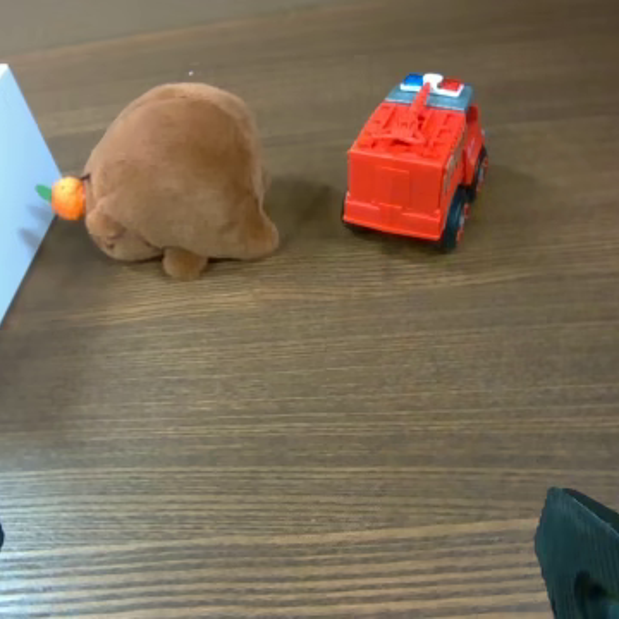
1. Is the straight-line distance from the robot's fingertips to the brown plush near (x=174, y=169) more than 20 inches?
no
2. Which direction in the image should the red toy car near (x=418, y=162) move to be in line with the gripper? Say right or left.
left
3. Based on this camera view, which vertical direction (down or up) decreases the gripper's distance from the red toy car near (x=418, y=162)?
up
